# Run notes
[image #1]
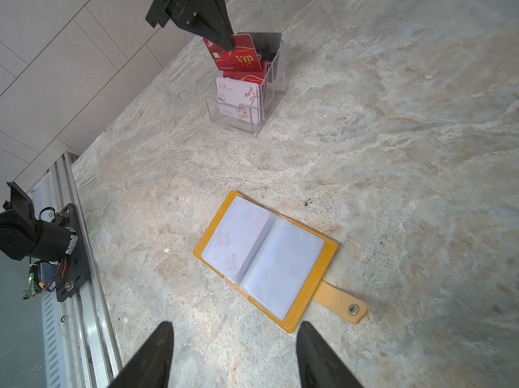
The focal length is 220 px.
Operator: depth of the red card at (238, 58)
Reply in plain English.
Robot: Maybe 34.2 cm.
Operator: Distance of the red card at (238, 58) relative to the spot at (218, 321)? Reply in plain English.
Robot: Roughly 34.7 cm.
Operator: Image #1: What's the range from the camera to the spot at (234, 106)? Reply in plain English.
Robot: Roughly 37.7 cm.
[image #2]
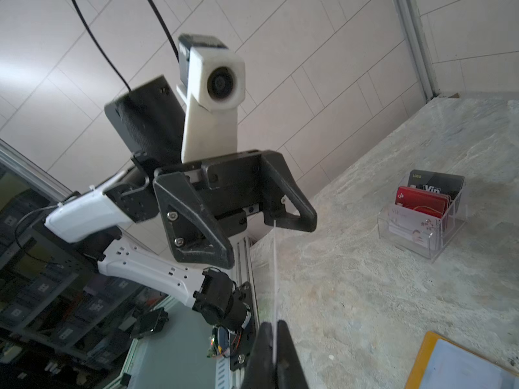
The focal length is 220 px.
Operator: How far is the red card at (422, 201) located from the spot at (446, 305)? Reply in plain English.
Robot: The distance is about 15.3 cm.
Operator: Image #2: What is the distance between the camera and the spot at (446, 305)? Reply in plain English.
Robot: 28.8 cm or so.
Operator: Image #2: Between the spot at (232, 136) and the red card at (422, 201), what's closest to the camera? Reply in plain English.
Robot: The spot at (232, 136) is closer.
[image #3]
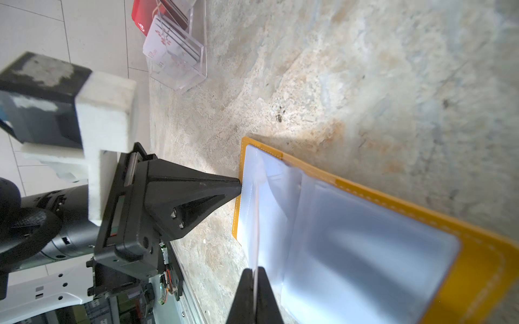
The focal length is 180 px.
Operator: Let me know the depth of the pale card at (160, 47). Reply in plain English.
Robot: 23.4 cm or so.
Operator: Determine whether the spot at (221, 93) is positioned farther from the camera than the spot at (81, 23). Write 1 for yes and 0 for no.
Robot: 0
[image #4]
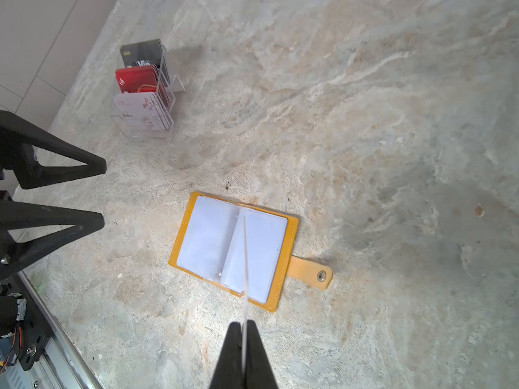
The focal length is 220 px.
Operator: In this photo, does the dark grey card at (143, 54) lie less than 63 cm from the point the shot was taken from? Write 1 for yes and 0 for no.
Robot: 1
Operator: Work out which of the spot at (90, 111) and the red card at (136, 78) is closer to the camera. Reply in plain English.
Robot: the red card at (136, 78)
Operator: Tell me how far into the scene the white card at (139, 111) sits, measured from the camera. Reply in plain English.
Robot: The depth is 35.4 cm.
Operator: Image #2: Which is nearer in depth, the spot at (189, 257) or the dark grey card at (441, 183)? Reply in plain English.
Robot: The closer one is the spot at (189, 257).
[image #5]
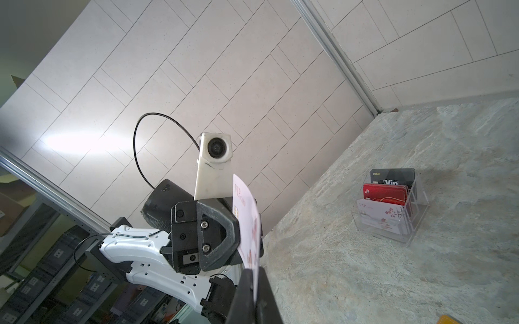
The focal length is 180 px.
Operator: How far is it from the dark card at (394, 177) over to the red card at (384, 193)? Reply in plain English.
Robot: It's about 3.6 cm.
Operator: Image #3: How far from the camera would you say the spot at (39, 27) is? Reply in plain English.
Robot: It's 41.6 cm away.
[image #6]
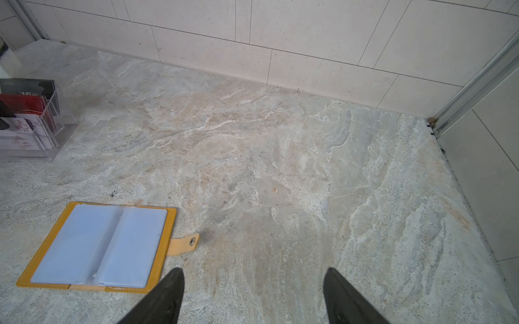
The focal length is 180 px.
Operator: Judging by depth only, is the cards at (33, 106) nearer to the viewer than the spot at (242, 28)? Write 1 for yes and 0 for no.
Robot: 1
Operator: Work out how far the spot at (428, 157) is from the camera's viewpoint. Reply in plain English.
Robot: 39.0 cm from the camera.
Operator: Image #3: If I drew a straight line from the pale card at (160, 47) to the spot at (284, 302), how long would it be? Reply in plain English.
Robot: I get 29.7 cm.
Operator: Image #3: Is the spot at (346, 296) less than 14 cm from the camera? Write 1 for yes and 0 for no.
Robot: 1
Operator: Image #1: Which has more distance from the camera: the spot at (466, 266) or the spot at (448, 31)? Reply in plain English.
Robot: My answer is the spot at (448, 31).
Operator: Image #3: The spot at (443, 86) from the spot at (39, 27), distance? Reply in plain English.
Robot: Just about 71.1 cm.
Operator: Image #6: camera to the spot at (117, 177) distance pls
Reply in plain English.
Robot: Maybe 31.0 cm.
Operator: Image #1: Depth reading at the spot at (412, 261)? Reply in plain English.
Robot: Its depth is about 23.5 cm.
